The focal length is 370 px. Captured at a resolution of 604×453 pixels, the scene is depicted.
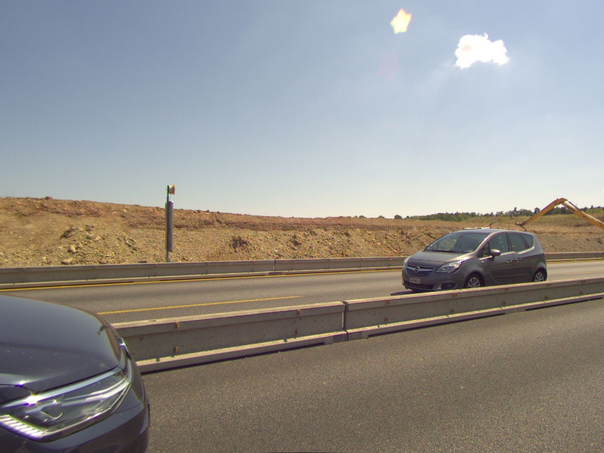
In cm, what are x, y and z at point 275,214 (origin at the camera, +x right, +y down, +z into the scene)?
(-316, -136, 4534)

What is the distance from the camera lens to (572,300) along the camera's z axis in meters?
8.05

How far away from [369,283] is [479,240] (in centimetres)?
322

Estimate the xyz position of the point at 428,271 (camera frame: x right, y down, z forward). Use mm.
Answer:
(3054, 1031, 8899)

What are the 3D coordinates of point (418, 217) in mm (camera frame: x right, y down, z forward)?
(18576, -1391, 59085)

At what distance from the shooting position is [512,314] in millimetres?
6698

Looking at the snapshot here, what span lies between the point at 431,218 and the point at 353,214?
1576cm

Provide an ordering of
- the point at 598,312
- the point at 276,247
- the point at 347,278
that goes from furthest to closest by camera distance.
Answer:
the point at 276,247 → the point at 347,278 → the point at 598,312

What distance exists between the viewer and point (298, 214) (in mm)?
47405

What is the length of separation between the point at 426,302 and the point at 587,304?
13.7 ft

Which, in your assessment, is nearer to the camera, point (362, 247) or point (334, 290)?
point (334, 290)

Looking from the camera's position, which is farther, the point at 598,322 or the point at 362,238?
the point at 362,238

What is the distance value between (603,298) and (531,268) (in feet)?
5.04

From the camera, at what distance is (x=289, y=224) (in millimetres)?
44870

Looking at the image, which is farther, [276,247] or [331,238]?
[331,238]

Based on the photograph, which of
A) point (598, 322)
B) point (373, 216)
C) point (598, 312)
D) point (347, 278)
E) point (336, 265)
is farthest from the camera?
point (373, 216)

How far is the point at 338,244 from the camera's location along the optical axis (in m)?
20.6

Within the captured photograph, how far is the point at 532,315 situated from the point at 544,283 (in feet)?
5.16

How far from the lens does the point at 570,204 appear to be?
2555 inches

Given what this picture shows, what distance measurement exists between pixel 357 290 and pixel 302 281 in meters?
1.95

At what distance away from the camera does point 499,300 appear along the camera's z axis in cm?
703

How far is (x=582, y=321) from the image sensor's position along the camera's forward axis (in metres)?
6.21

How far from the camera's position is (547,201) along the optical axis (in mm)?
68193
